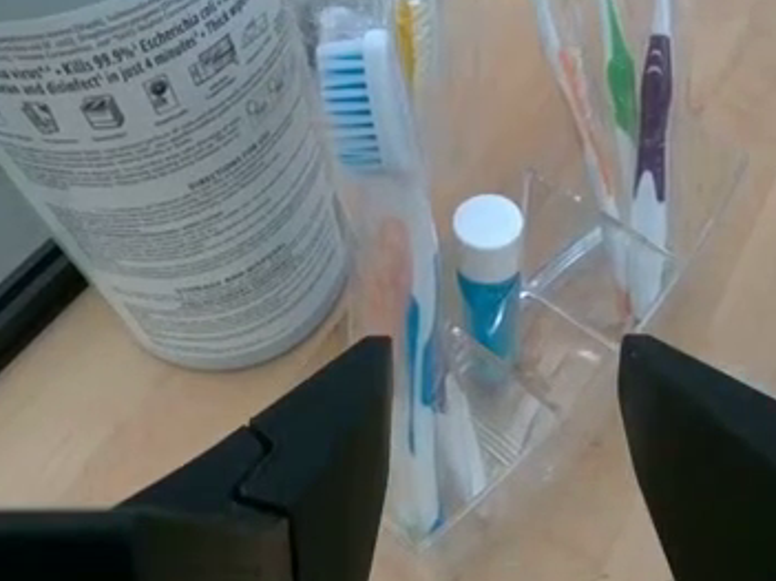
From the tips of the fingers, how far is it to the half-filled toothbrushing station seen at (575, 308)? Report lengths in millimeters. 208mm from the fingertips.
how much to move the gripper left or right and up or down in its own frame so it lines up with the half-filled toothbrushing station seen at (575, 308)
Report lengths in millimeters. It's 49mm to the right and 81mm down.
